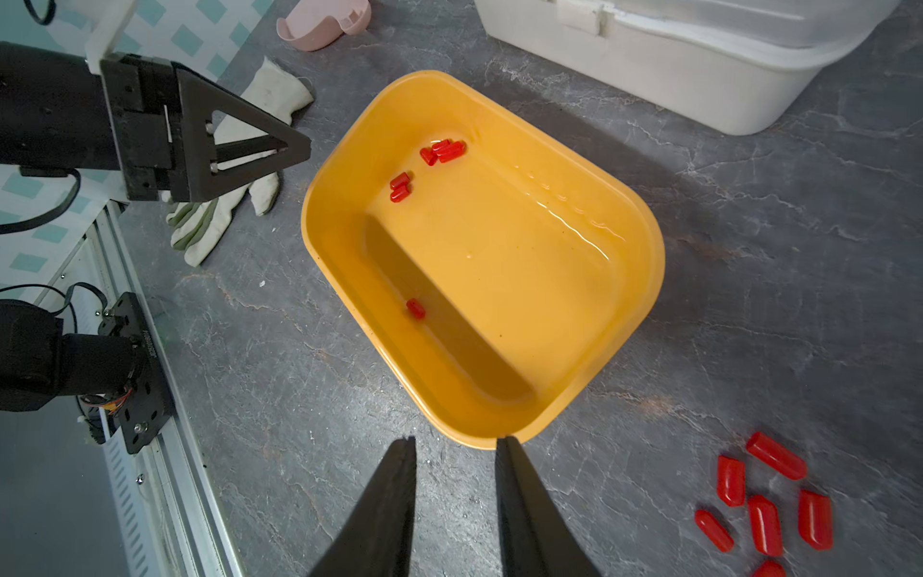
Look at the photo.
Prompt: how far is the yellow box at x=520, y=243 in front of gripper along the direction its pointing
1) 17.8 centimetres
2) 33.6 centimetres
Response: 1

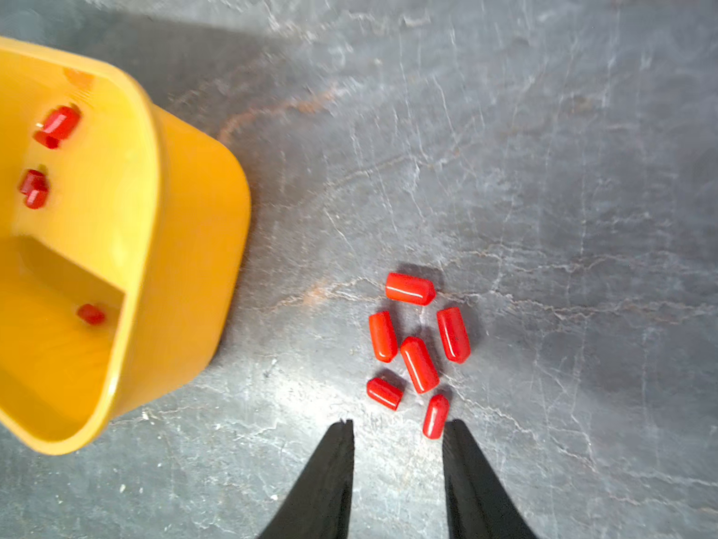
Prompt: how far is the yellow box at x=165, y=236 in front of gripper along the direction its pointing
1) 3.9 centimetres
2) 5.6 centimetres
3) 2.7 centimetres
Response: 2

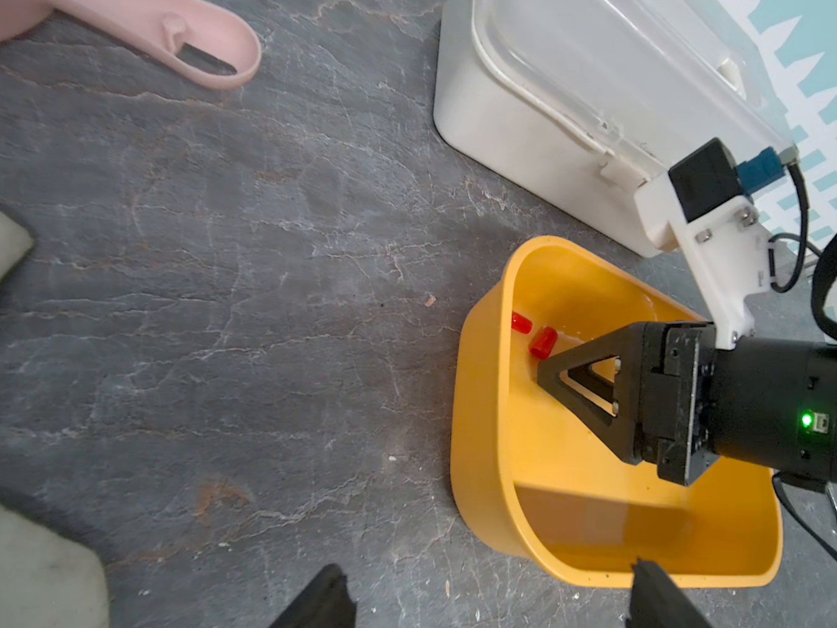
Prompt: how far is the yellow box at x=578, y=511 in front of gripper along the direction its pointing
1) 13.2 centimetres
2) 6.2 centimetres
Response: 1

